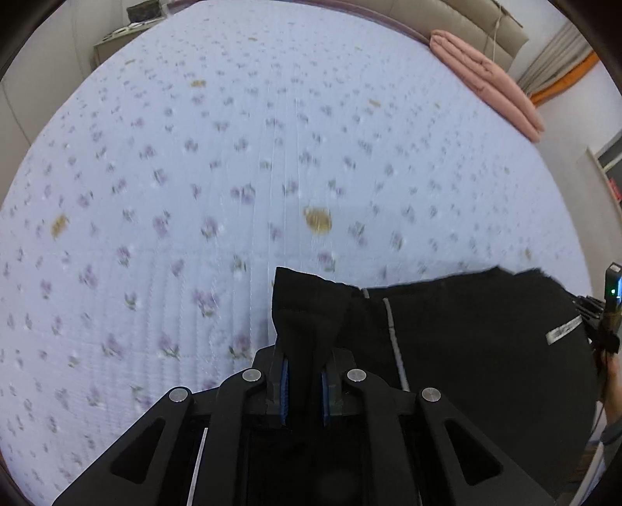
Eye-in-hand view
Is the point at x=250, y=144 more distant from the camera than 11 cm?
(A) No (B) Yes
B
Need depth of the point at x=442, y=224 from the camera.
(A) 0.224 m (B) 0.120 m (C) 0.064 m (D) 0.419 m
A
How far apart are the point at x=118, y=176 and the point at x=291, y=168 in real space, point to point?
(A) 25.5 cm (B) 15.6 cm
B
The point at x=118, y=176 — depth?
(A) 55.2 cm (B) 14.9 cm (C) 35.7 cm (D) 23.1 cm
B
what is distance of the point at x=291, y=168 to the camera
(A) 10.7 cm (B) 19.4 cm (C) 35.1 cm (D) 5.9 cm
B
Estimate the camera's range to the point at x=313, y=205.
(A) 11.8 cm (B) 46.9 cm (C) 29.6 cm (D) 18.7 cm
D
